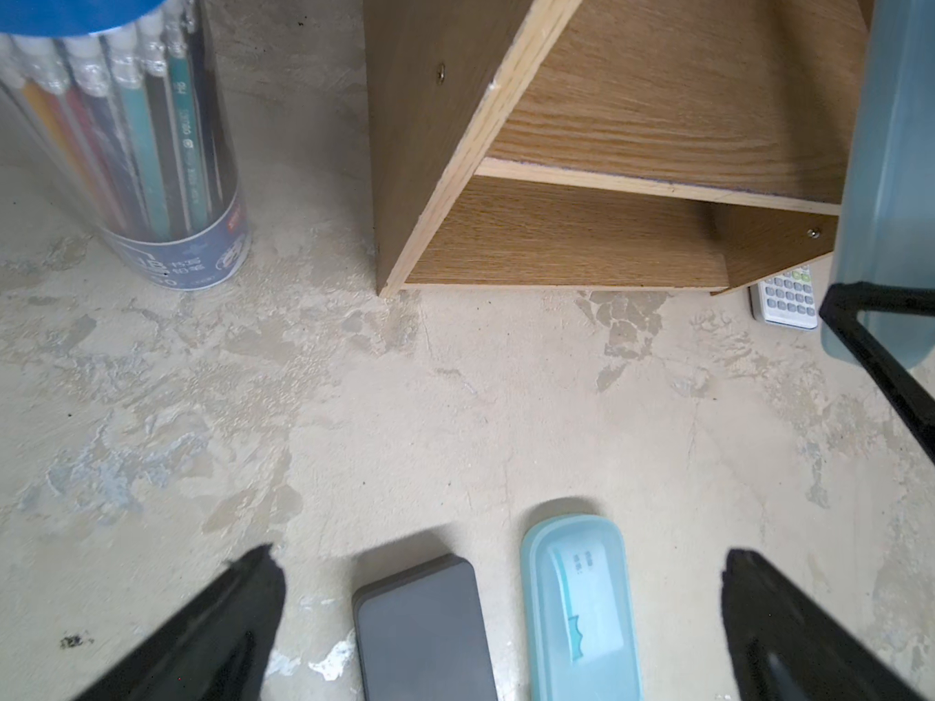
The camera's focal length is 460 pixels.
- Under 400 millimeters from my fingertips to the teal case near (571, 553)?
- yes
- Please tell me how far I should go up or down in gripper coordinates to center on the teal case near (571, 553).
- 184 millimeters down
